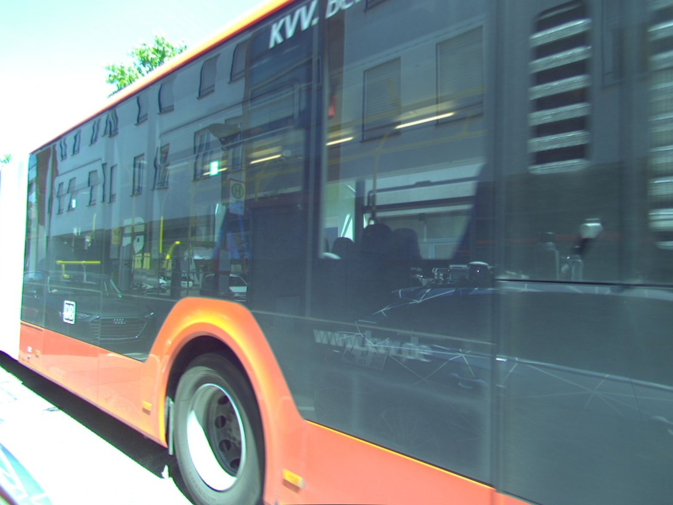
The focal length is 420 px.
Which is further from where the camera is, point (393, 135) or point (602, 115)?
point (602, 115)

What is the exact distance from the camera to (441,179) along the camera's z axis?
5.00 feet

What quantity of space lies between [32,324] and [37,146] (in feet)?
6.67

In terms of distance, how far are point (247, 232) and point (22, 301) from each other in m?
4.21

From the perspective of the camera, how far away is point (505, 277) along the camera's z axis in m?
3.69

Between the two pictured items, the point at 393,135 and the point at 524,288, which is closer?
the point at 393,135

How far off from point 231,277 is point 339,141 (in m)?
4.95

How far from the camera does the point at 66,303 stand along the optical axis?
156 inches

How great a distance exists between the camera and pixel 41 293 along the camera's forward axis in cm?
455

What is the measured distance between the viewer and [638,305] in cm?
274

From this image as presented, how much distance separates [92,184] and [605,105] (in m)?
4.01

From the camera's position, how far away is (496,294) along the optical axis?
382 centimetres

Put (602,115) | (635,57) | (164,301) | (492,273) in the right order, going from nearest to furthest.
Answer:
1. (635,57)
2. (602,115)
3. (492,273)
4. (164,301)

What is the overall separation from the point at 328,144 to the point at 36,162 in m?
4.67

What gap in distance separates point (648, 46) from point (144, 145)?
2.96 metres

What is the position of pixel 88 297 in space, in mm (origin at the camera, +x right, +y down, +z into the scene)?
(-2082, 367, 3547)

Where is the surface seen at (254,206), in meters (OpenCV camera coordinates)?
(-0.43, -0.24, 2.22)

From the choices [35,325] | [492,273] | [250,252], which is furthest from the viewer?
[35,325]

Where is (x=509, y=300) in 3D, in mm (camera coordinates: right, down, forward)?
(1538, 409, 3713)

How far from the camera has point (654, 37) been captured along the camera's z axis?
129cm

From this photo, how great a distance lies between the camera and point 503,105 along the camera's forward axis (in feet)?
4.62

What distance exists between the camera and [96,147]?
385 centimetres
